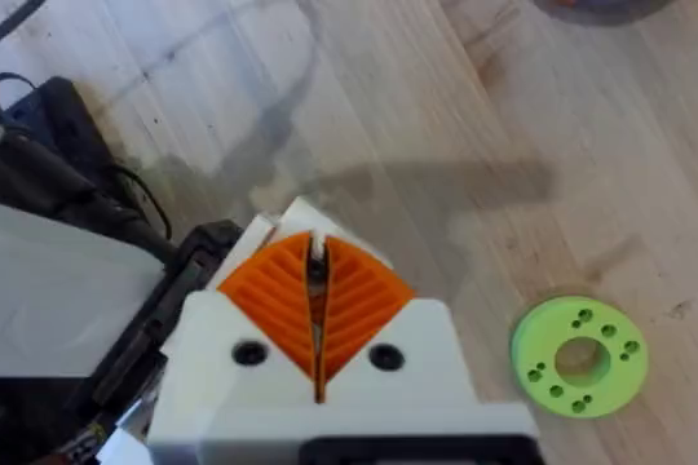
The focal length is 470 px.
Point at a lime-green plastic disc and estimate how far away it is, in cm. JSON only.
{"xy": [587, 394], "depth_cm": 35.0}
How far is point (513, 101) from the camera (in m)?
0.35
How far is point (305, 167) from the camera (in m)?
0.38
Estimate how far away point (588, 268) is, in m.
0.35
